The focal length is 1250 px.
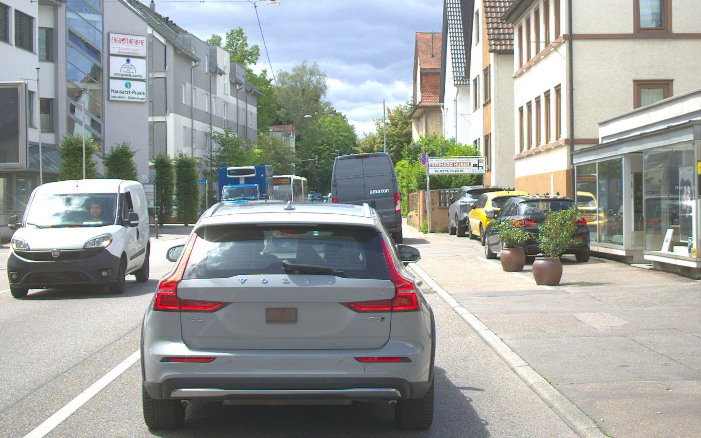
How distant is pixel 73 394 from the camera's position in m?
9.74

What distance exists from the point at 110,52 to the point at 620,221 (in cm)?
3484

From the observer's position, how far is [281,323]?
7.10m

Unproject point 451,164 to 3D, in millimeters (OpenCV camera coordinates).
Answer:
(4209, -2034, 50877)

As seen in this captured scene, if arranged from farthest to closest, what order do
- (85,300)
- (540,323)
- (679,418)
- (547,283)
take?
1. (547,283)
2. (85,300)
3. (540,323)
4. (679,418)

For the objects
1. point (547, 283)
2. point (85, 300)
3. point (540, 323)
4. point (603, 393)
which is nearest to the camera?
point (603, 393)

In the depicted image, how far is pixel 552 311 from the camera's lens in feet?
53.5

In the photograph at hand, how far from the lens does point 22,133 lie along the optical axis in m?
41.3

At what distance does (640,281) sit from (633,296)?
2896 millimetres

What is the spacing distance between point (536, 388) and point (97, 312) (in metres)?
8.15

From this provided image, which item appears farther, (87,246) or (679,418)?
(87,246)

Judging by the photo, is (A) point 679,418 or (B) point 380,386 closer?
(B) point 380,386

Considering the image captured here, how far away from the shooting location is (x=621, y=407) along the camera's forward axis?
889 cm

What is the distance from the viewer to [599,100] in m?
34.4

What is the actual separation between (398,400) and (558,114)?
3179 cm

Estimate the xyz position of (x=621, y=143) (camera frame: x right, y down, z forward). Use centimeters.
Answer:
(636, -163, 2913)

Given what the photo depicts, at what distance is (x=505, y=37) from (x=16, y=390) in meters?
42.5

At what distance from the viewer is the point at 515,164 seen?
5038 centimetres

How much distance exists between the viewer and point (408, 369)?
7.21 meters

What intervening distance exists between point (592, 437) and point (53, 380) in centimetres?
471

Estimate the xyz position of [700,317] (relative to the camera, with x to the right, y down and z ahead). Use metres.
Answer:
(4.22, 1.23, 14.96)

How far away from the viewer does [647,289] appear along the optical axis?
18.9 meters

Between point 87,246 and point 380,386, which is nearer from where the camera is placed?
point 380,386
